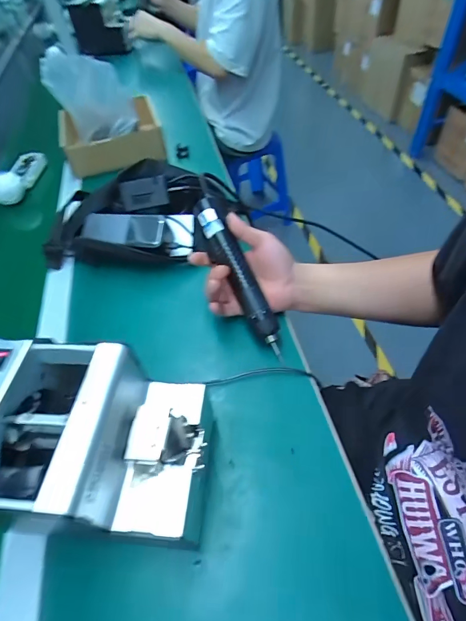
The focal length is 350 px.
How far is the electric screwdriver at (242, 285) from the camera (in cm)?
44.3
